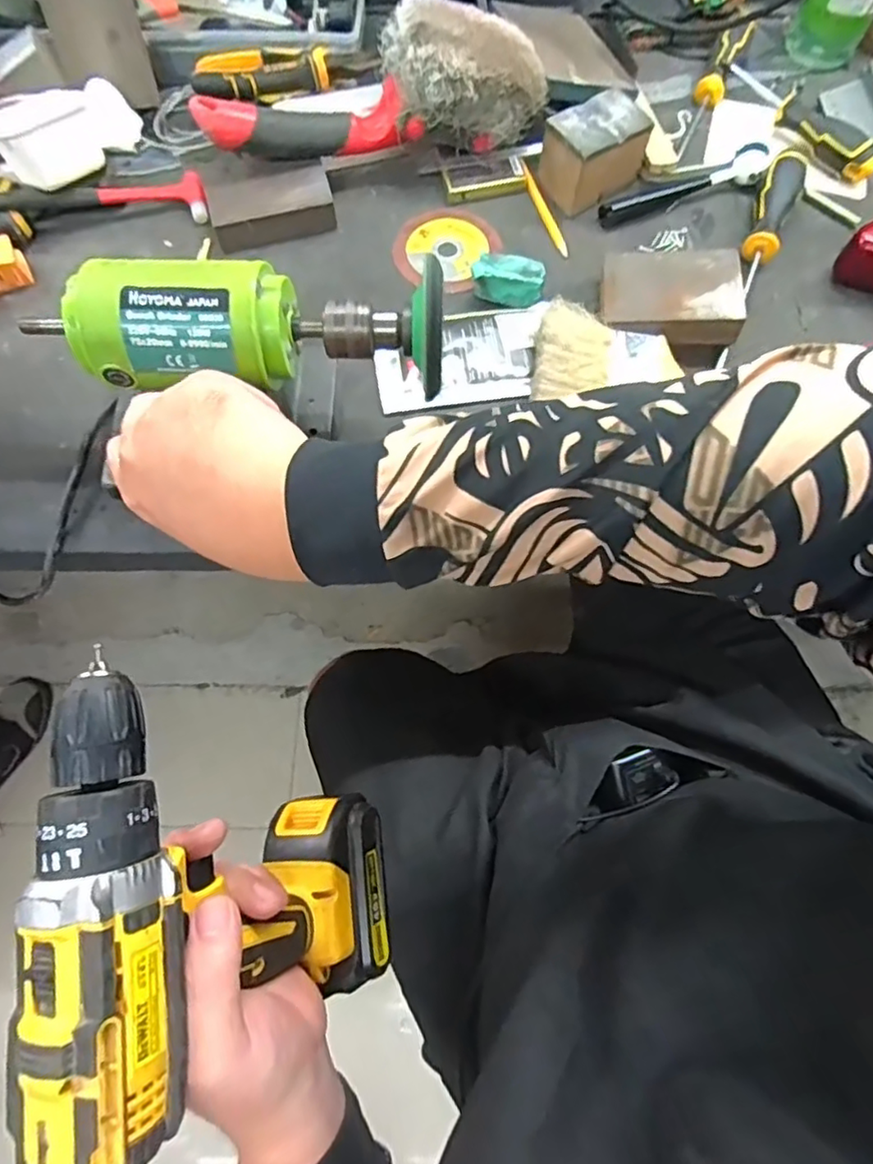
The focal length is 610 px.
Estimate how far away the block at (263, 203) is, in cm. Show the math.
Opposite edges: (210, 221), (332, 197)
Real size ≈ 10.3 cm
Size in pixels = √((332 − 210)² + (221 − 197)²) = 124 px
Distance from the camera = focal length × real size ÷ size in pixels = 610 × 10.3 ÷ 124 = 50.7 cm
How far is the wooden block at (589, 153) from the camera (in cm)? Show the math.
Opposite edges: (538, 179), (654, 121)
Real size ≈ 10.8 cm
Size in pixels = √((654 − 538)² + (179 − 121)²) = 130 px
Distance from the camera = focal length × real size ÷ size in pixels = 610 × 10.8 ÷ 130 = 50.7 cm
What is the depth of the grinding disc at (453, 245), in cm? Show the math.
Opposite edges: (391, 250), (501, 250)
Real size ≈ 9.1 cm
Size in pixels = 501 − 391 = 110 px
Distance from the camera = focal length × real size ÷ size in pixels = 610 × 9.1 ÷ 110 = 50.5 cm
